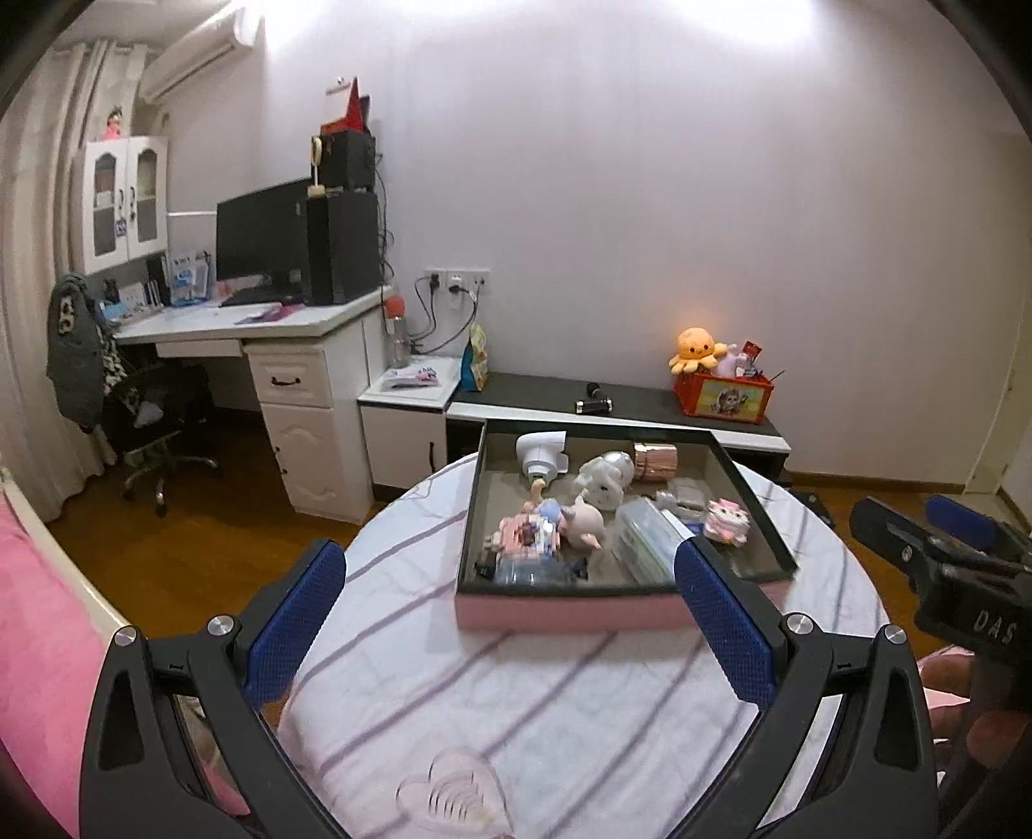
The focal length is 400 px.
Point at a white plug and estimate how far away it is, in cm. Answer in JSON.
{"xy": [540, 452], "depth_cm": 41.9}
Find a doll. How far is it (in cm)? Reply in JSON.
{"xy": [581, 520], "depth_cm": 33.7}
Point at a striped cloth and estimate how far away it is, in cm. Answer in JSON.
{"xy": [529, 697], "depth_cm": 22.5}
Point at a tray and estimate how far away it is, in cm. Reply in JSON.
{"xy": [568, 610], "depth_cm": 25.9}
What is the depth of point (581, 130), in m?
1.065
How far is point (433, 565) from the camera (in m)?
0.330
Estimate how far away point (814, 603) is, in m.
0.269
